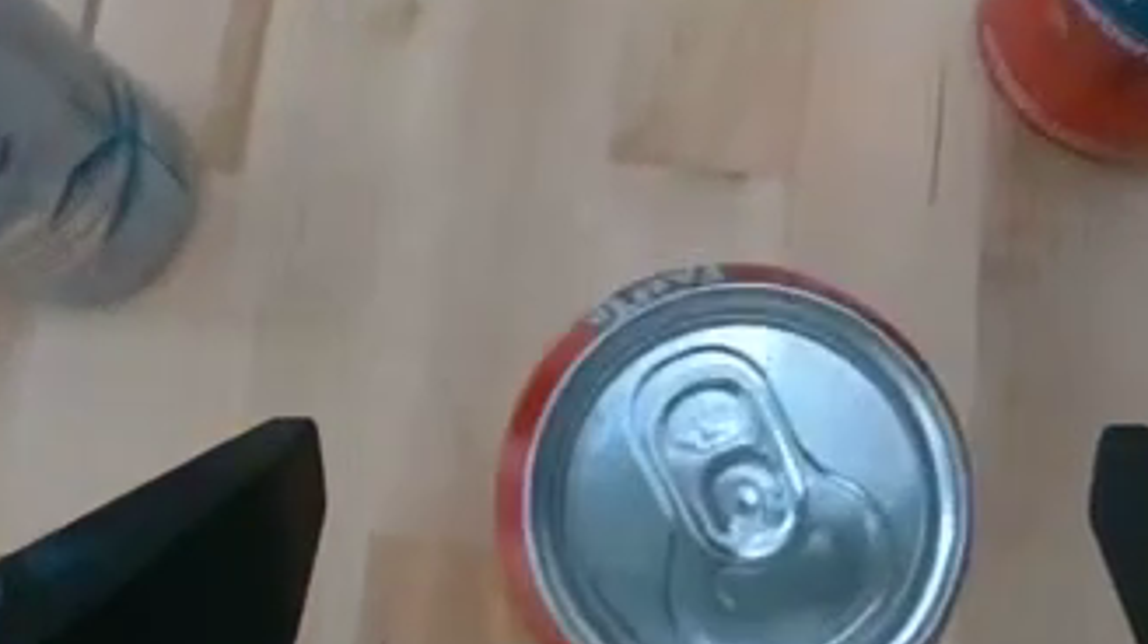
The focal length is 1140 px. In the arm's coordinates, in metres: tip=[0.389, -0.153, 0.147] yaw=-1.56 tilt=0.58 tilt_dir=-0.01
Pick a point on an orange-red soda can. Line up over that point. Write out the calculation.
Orange-red soda can: pixel (729, 505)
Spot straight below the gripper: (690, 485)
Offset right in the picture ≈ 0.005 m
Offset up in the picture ≈ -0.002 m
Picture right, in the arm's axes = (cos(yaw), sin(yaw)) = (cos(-1.56), sin(-1.56)) = (0.011, -1.000)
Picture up, in the arm's axes = (-sin(yaw), cos(yaw)) = (1.000, 0.011)
Move = offset right × picture right + offset up × picture up = 0.005 × (0.011, -1.000) + (-0.002) × (1.000, 0.011) = (-0.002, -0.005) m
Goal = tip + move = (0.389, -0.153) + (-0.002, -0.005) = (0.387, -0.158) m
Distance to move = √((-0.002)² + (-0.005)²) = 0.005 m
Lined up before the move (within 0.02 m)? 0.005 < 0.02, so yes
